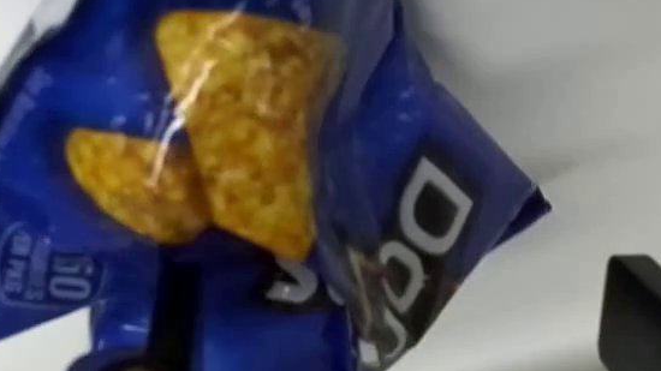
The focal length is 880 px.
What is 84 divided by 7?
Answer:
12
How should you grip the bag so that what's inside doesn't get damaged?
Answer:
Gently, without crushing the chips
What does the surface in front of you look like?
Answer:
It is a plain, pale white or light grey surface.
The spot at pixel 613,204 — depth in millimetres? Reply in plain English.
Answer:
Around 271 millimeters.
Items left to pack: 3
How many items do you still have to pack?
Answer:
There are 3 items left to pack.
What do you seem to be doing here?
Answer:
Picking up or handling a chip bag
